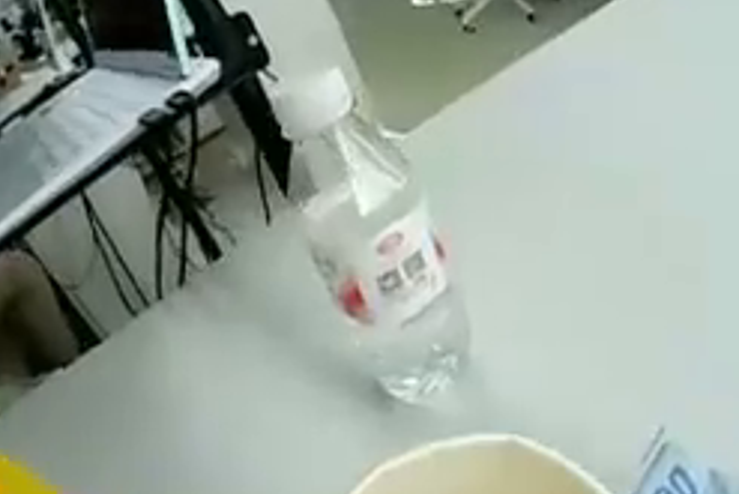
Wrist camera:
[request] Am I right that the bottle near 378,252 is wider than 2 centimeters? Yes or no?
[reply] Yes
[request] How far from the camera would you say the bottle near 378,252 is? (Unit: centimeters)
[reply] 25.9 centimeters
